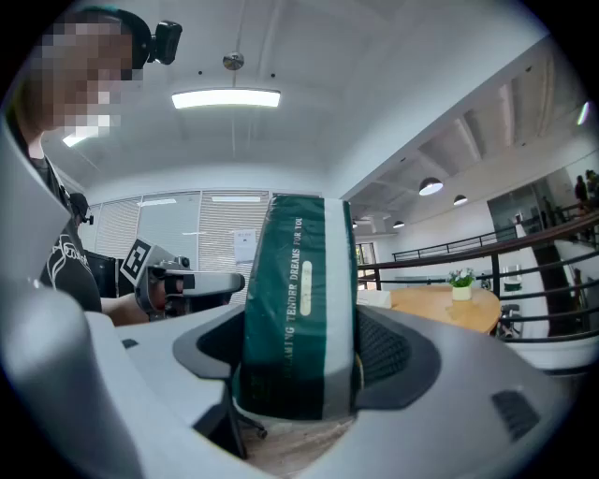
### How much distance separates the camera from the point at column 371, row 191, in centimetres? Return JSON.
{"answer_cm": 416}

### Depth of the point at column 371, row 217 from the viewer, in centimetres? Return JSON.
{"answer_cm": 420}

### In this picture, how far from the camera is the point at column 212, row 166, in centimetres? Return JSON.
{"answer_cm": 179}

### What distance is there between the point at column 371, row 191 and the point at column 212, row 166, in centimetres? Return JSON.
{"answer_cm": 430}

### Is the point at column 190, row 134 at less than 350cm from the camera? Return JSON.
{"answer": true}

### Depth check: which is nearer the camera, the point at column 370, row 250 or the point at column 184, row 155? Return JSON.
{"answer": "point at column 184, row 155"}

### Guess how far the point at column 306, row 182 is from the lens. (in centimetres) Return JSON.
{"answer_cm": 223}

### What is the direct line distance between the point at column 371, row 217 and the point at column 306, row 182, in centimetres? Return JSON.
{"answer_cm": 293}

